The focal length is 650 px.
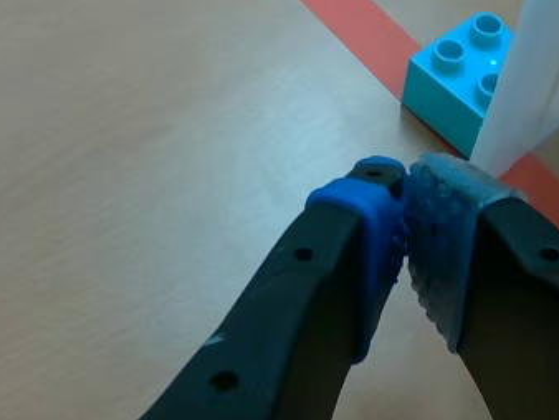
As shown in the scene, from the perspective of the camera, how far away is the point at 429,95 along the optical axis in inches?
6.81

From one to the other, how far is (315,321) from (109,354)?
0.283ft

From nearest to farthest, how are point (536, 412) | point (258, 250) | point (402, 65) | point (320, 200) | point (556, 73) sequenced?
point (536, 412), point (320, 200), point (556, 73), point (258, 250), point (402, 65)

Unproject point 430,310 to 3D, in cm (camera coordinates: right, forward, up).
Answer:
(2.9, 12.2, -1.9)

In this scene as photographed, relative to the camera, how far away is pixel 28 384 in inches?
6.09

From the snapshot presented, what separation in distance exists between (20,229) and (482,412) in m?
0.120

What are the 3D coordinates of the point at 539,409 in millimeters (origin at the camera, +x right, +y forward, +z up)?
(35, 87, -27)

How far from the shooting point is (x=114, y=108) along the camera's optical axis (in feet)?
0.611

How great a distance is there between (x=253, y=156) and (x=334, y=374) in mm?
90

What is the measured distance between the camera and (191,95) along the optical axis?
0.616 feet

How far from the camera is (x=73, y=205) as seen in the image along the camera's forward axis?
173 mm

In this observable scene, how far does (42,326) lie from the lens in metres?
0.160

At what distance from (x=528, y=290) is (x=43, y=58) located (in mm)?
158

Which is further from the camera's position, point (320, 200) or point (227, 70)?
point (227, 70)

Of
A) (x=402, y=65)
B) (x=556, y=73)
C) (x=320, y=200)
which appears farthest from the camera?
(x=402, y=65)

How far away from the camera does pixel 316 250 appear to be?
0.095 m

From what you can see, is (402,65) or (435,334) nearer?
(435,334)

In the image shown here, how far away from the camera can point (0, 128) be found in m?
0.184

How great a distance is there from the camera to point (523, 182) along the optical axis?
6.80 inches

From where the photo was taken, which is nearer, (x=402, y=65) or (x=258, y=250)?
(x=258, y=250)

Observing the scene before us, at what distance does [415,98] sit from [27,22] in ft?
0.389

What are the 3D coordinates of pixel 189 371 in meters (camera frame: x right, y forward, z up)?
(-0.009, 0.073, -0.017)
